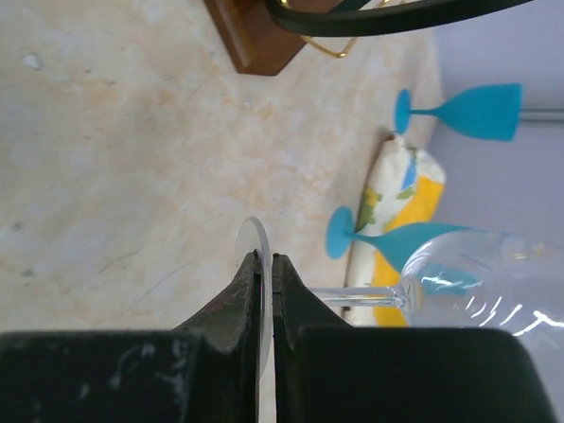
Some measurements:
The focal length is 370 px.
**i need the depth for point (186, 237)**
300 millimetres

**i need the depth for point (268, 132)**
359 millimetres

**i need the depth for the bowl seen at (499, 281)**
172 millimetres

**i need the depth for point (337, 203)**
496 millimetres

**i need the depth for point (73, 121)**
217 millimetres

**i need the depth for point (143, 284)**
274 millimetres

